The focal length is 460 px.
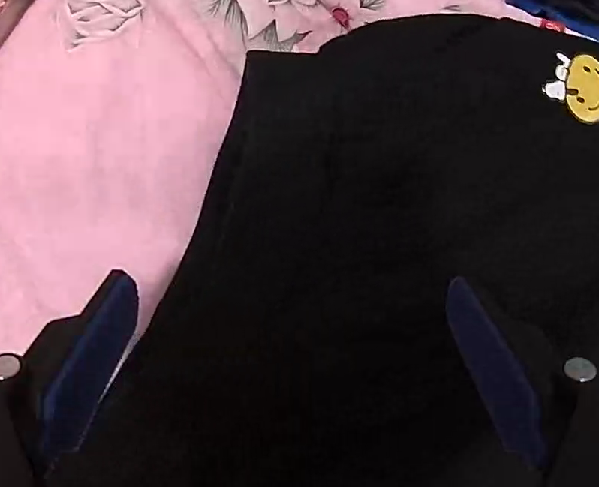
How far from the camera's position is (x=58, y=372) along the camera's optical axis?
77 millimetres

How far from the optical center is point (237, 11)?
245 millimetres

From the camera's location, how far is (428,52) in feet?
0.74

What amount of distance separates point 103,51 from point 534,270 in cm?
25.7

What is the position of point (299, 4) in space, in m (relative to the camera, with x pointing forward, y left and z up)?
(0.251, 0.000, 0.143)

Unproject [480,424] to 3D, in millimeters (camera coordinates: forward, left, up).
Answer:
(175, -75, -79)

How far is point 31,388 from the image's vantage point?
0.07 metres

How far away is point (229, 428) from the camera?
0.573 feet

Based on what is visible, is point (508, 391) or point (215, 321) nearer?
point (508, 391)

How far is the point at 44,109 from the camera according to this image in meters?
0.22

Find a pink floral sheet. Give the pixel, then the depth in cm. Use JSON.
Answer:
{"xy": [49, 155], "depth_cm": 21.2}

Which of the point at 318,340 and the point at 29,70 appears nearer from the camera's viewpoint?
the point at 318,340

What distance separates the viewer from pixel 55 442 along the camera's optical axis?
0.07 meters

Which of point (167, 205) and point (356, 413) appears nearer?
point (356, 413)

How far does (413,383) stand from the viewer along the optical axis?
18.3 centimetres

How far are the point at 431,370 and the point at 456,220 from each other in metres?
0.07

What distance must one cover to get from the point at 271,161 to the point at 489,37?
0.15 m

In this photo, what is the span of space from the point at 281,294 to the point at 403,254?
0.06 meters
